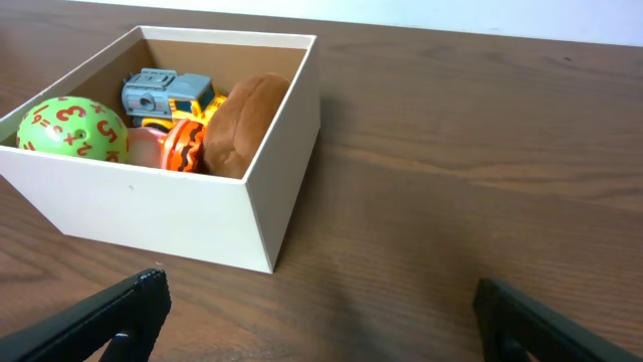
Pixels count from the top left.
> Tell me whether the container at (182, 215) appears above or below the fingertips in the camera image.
Above.
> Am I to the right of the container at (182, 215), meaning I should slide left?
Yep.
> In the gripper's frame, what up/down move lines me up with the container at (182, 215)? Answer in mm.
36mm down.
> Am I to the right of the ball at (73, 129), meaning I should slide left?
Yep.
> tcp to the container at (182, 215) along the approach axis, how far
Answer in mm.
107mm.
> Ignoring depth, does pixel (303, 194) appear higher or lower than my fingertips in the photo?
Higher.
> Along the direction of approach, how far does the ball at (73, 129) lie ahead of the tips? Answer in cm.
13.7cm.
